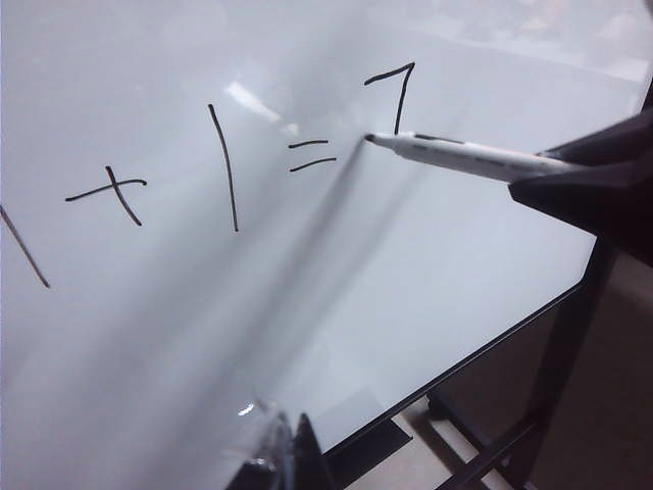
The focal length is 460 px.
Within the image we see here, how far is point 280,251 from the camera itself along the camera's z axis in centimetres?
28.3

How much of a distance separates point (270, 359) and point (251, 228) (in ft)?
0.373

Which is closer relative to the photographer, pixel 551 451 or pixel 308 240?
pixel 308 240

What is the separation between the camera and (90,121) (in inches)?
7.50

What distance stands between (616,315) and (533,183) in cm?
141.9

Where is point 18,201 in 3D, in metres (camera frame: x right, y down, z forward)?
(-0.129, -0.018, 0.190)

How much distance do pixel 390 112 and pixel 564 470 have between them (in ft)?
3.646

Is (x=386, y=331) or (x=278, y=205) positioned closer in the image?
(x=278, y=205)

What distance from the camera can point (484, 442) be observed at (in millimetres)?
1029

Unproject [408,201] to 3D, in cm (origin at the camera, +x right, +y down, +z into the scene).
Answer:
(5.2, -3.1, 32.6)

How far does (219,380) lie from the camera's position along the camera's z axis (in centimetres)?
31.0

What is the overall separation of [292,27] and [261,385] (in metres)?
0.239

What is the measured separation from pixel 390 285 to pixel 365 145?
0.129 m

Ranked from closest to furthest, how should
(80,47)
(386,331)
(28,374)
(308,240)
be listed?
(80,47), (28,374), (308,240), (386,331)

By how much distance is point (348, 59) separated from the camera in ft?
0.795

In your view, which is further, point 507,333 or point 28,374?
point 507,333

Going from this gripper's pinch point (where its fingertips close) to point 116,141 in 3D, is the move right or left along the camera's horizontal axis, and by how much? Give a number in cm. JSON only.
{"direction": "left", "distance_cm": 8.4}

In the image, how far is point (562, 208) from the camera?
0.698 feet

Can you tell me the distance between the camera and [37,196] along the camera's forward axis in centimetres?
19.3

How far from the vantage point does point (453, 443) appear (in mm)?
1129

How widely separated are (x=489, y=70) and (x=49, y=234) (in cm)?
27.0

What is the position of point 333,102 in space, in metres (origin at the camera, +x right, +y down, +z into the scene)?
(-0.001, -0.078, 0.250)

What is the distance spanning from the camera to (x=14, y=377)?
0.227m

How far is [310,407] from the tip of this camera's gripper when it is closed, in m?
0.310

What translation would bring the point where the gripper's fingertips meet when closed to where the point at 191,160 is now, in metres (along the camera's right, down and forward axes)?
(-0.060, -0.079, 0.128)

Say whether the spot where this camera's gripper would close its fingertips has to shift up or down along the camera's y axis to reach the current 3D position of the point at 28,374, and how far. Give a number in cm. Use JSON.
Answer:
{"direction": "down", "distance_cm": 2.6}

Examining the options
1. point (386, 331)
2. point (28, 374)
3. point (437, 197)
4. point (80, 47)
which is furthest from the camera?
point (386, 331)
